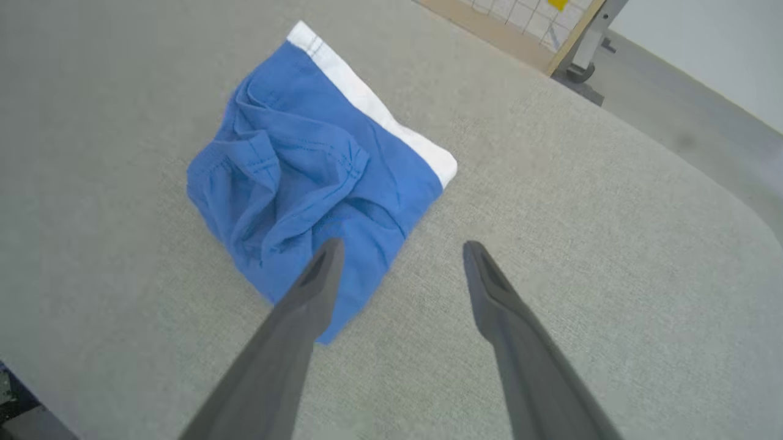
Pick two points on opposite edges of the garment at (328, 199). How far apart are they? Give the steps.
Physical span ≈ 14.5 cm
Endpoints: (226, 108), (393, 257)
Span in pixels = sqrt((393 - 226)^2 + (257 - 108)^2) = 224 px
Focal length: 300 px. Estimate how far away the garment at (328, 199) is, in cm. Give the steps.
Depth = focal length * physical span / span in pixels = 300 * 14.5 / 224 = 19.4 cm
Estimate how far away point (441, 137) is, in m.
0.27
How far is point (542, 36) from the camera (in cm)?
72.2
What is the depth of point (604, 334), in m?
0.22
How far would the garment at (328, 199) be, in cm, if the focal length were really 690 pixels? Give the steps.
Depth = focal length * physical span / span in pixels = 690 * 14.5 / 224 = 44.7 cm
